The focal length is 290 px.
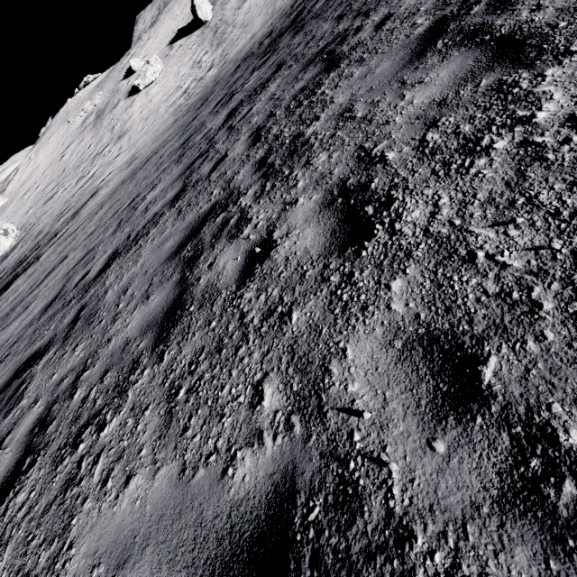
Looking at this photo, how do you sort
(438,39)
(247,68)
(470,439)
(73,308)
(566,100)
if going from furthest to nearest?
(247,68), (73,308), (438,39), (566,100), (470,439)

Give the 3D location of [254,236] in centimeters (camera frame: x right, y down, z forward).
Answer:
(-37, -57, 319)

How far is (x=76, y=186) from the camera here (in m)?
24.5

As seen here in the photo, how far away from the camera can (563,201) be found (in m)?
1.51

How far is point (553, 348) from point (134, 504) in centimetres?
246

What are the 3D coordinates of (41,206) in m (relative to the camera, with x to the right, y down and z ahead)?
(-22.18, -7.31, 25.86)

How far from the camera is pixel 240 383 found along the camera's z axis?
78.4 inches

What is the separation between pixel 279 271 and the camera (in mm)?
2525

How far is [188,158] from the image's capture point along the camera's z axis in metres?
8.35

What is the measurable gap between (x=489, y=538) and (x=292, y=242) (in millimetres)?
2228

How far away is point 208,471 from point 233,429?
0.85 feet

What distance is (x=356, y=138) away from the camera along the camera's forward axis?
10.6ft

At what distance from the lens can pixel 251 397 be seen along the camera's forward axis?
187 centimetres

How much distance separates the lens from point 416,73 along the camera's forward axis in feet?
11.1

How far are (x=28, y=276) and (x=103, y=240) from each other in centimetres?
758

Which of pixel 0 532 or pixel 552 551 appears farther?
pixel 0 532

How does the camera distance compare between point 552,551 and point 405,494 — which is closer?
point 552,551

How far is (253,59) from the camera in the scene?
46.6 feet

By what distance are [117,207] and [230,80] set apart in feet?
30.6

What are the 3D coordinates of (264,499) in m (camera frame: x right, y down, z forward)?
(-0.12, 1.05, 1.44)

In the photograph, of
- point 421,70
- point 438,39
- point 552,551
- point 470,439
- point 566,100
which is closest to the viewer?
point 552,551

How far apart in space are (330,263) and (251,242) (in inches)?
47.3

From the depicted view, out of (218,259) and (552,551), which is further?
(218,259)
